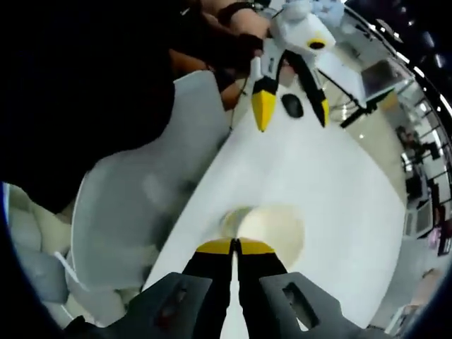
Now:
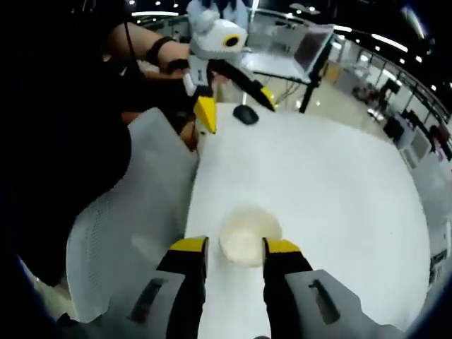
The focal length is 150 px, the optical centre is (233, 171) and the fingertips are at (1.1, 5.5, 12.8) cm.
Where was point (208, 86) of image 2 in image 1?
[275, 80]
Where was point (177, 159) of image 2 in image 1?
[211, 126]
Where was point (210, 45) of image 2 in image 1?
[294, 38]
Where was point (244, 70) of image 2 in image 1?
[314, 73]
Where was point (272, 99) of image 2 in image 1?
[327, 114]
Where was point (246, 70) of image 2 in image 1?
[316, 74]
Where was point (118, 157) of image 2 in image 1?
[156, 118]
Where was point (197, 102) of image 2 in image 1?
[258, 95]
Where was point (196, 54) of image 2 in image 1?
[274, 38]
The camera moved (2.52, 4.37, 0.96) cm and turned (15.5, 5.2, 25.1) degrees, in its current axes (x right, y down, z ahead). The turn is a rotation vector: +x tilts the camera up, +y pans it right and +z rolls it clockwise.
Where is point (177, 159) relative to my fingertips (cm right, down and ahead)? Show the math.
In image 1: (211, 126)
Lens distortion: small
Corrected for the turn = (211, 126) rotated by (-15.5, -5.2, -25.1) degrees = (190, 182)
Shift in y = 182 - 159 = 23 px
Pixels from centre = 182 - 171 = 11 px
Depth = (focal length * move down - pixels from centre * move ahead) / shift = (150 * 4.37 - 11 * 0.96) / 23 = (655.5 - 10.56) / 23 = 644.94 / 23 = 28.0 cm
Right of the camera ~ -11.0 cm
Down from the camera ~ -2.3 cm
From the fingertips = (right, down, depth) - fingertips = (-11.0, -2.3, 28.0) - (1.1, 5.5, 12.8) = (-12.1, -7.8, 15.2) cm
Between the fingers? no
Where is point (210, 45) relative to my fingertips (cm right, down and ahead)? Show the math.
In image 1: (294, 38)
Lens distortion: large, but it mostly cancels out here
Corrected for the turn = (294, 38) rotated by (-15.5, -5.2, -25.1) degrees = (228, 91)
Shift in y = 91 - 45 = 46 px
Pixels from centre = 91 - 171 = -80 px
Depth = (focal length * move down - pixels from centre * move ahead) / shift = (150 * 4.37 - (-80) * 0.96) / 46 = (655.5 - (-76.8)) / 46 = 732.3 / 46 = 15.9 cm
Right of the camera ~ -3.3 cm
Down from the camera ~ -18.4 cm
From the fingertips = (right, down, depth) - fingertips = (-3.3, -18.4, 15.9) - (1.1, 5.5, 12.8) = (-4.4, -23.9, 3.1) cm
Between the fingers? no
